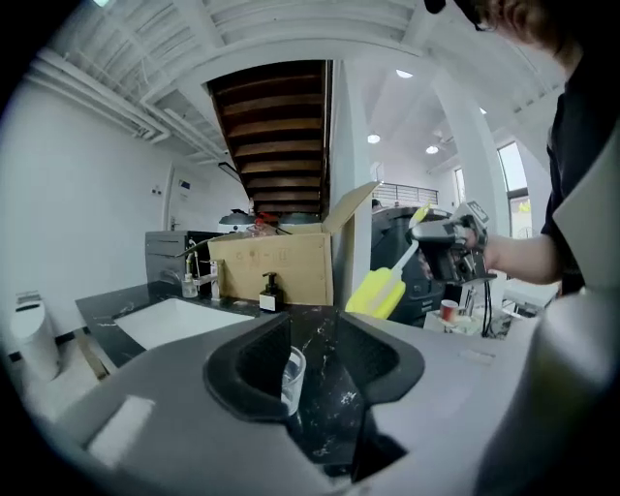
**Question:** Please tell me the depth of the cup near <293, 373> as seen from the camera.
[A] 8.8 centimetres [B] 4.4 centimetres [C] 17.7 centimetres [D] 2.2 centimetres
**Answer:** C

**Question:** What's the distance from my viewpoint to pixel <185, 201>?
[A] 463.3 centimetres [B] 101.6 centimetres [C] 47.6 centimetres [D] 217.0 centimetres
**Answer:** D

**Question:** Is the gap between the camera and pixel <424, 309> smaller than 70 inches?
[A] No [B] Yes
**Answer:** B

